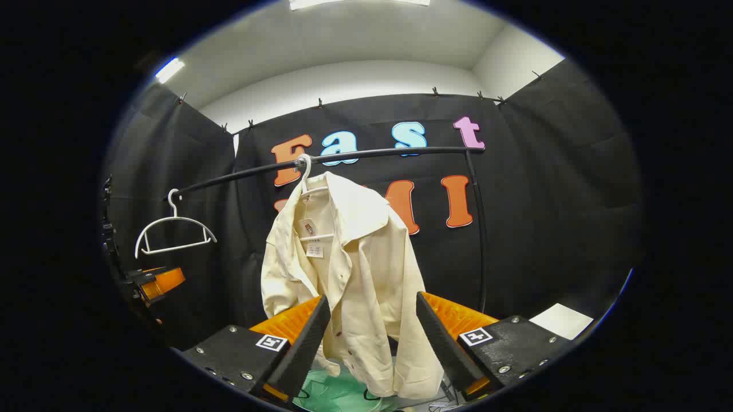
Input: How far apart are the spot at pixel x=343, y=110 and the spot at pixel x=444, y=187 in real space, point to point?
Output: Approx. 907 mm.
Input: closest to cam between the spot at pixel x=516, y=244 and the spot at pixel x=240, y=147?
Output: The spot at pixel x=516, y=244.
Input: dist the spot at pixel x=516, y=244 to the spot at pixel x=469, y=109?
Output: Approx. 1155 mm.
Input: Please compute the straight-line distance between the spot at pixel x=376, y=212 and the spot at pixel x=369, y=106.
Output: Approx. 1180 mm.
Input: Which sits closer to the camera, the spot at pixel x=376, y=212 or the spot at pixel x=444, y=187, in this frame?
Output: The spot at pixel x=376, y=212.
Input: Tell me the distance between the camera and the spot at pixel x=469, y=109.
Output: Approx. 1033 mm.
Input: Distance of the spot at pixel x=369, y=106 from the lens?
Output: Approx. 1097 mm.
